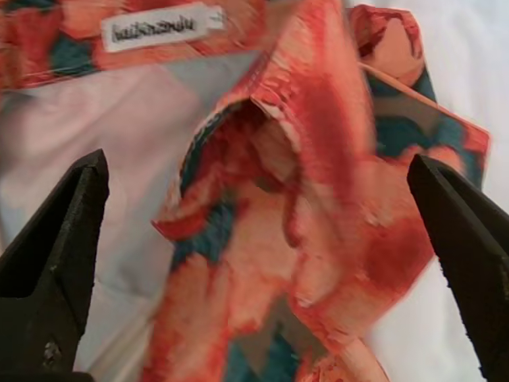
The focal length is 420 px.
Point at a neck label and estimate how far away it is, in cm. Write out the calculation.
Position in the image: (155, 26)
Endpoints: (101, 36), (225, 17)
Span in pixels = √((225 - 101)² + (36 - 17)²) = 125 px
Actual span ≈ 6.1 cm
Depth = focal length · actual span / span in pixels = 420 · 6.1 / 125 = 20.5 cm
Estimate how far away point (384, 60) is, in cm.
21.6
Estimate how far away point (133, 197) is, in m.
0.21
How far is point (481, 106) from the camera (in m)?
0.23
